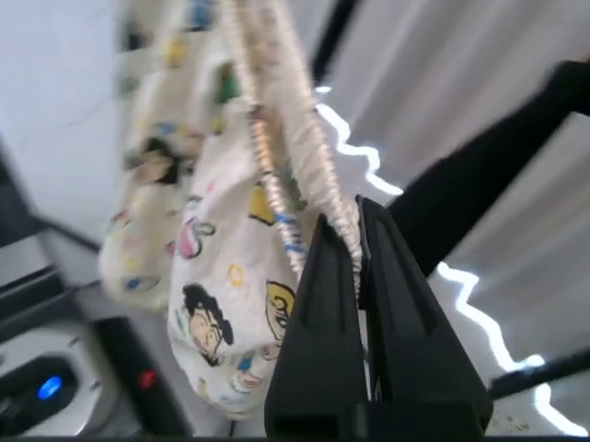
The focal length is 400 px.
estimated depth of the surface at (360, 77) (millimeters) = 1460
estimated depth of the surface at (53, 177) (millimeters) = 1159
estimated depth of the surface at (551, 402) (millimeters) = 1142
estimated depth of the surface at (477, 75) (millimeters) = 1122
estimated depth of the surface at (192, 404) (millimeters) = 720
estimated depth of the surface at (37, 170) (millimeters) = 1155
